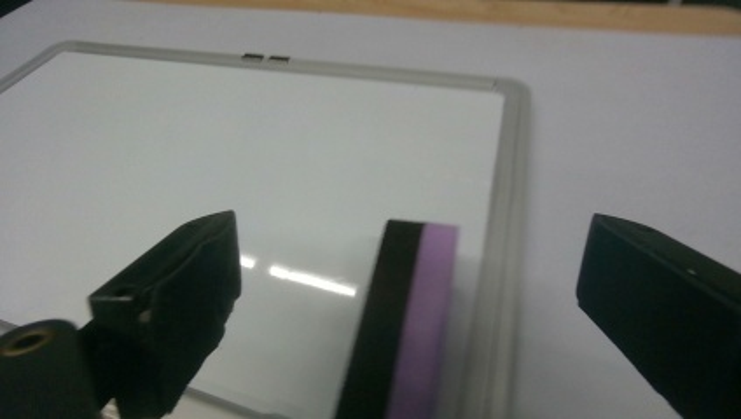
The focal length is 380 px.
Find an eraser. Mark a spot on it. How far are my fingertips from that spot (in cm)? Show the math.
Where the fingertips would meet: pixel (399, 231), depth ≈ 11.2 cm
Eraser: pixel (411, 322), depth ≈ 12.6 cm
Ahead = object depth - fingertip depth = 12.6 - 11.2 = 1.4 cm
Right of the fingertips ≈ 0.5 cm
Down from the fingertips ≈ 3.1 cm
Total distance = sqrt(ahead^2 + right^2 + down^2) = sqrt(1.4^2 + 0.5^2 + 3.1^2) = 3.4 cm
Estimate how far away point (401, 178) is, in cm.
22.9
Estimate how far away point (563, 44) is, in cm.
31.1
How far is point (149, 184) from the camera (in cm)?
24.5
